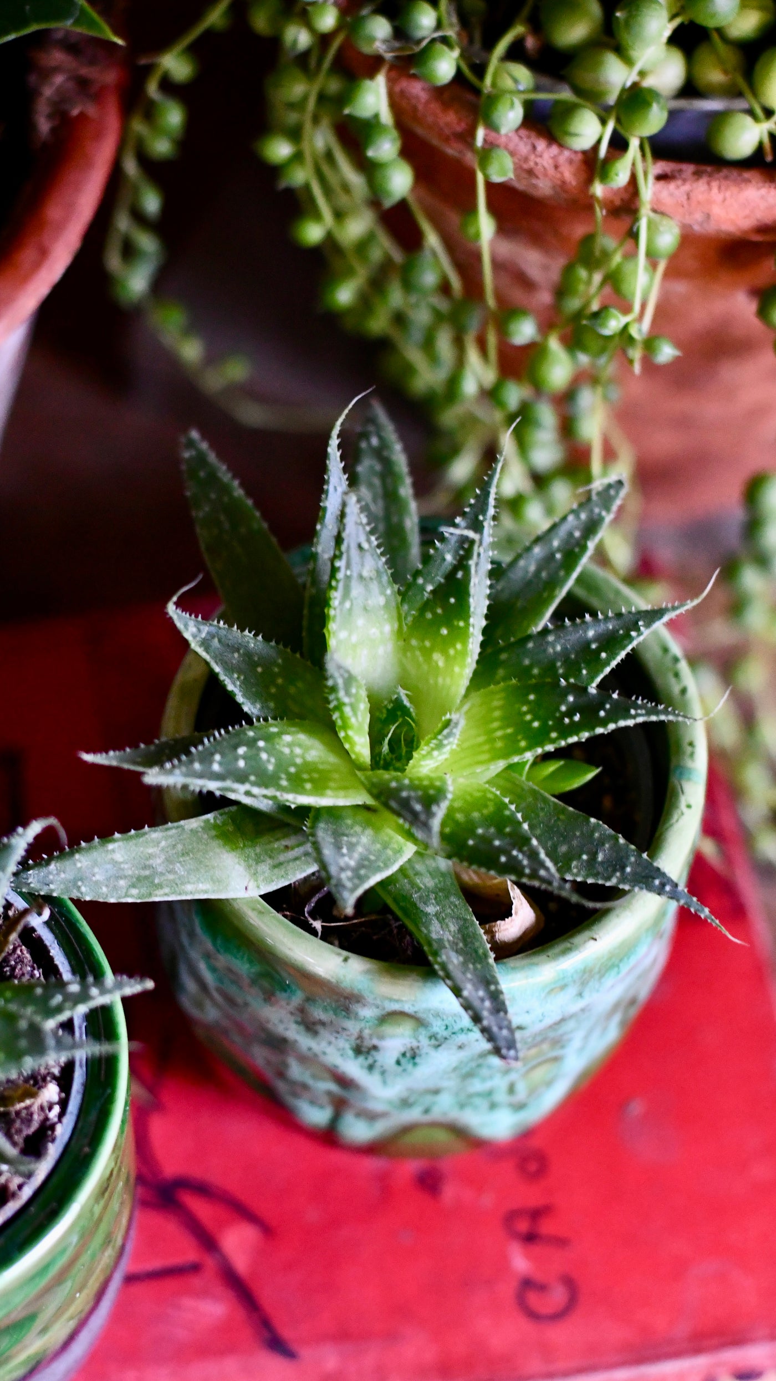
How far from the camera would you say the aloe aristata rosette is? Reply in plain English.

It's roughly 325 millimetres from the lens.

Measure the width of the pot rim at (543, 956) from the image. Reply in plain English.

Roughly 88 millimetres.

the succulent leaf at (178, 860) how wide
Reply in plain English.

About 12 millimetres, judging by the image.

What width must the gripper clear to close on the teal glazed ceramic pot at (405, 1012)? Reply in plain English.

About 99 millimetres, judging by the image.

